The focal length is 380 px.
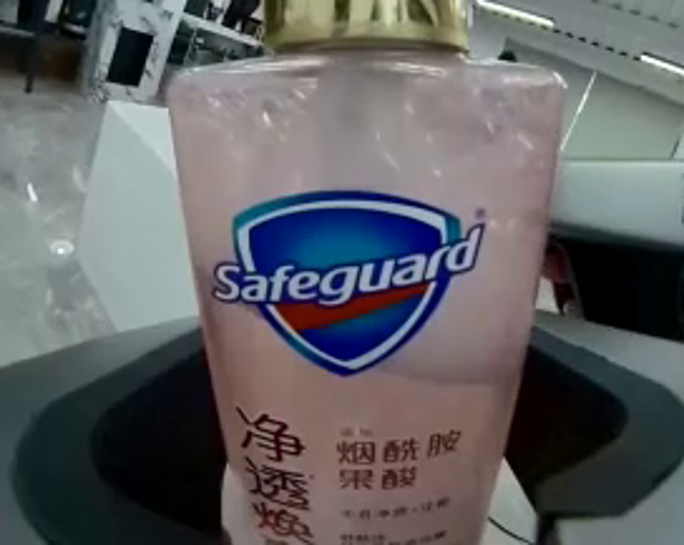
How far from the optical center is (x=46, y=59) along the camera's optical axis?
205.7 cm

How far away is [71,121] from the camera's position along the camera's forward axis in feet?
6.040

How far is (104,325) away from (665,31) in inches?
209.97

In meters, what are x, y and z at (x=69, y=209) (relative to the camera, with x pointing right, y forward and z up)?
(-1.049, 1.309, 0.170)

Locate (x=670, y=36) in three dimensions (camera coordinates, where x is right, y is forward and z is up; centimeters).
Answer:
(372.9, 278.5, 229.4)

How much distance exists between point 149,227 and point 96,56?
2.132m

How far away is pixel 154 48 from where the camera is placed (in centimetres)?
226.2

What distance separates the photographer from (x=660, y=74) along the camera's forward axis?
337.9 centimetres

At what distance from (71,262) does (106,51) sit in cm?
179.8

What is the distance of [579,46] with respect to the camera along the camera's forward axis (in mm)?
3751

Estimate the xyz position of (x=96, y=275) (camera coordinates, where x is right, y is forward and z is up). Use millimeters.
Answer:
(-739, 1096, -49)

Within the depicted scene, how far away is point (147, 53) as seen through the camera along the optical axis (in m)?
2.245

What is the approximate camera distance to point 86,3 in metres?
2.136

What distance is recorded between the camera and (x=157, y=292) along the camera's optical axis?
0.881m

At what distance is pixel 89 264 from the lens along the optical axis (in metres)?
1.119

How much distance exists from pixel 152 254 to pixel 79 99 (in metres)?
2.145
